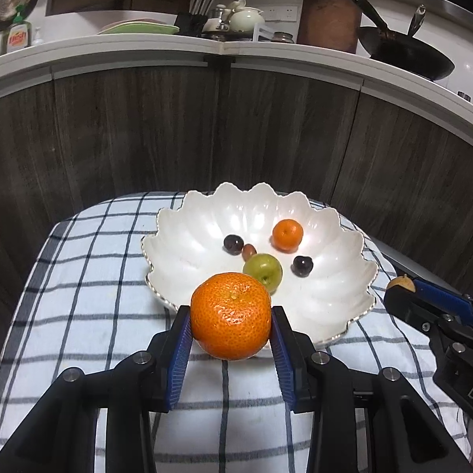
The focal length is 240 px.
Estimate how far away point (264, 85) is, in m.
0.492
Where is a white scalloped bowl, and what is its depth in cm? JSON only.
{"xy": [185, 251], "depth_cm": 32.8}
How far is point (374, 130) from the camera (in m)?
0.392
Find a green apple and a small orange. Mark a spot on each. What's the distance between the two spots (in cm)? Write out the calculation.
Green apple: at (265, 267), depth: about 27.3 cm
Small orange: at (229, 309), depth: about 10.5 cm
Gap in the image plane: about 4.0 cm
Depth gap = 27.3 - 10.5 = 16.8 cm
Distance = sqrt(gap in the image plane^2 + depth gap^2) = sqrt(4.0^2 + 16.8^2) = 17.3 cm
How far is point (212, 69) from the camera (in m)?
0.523
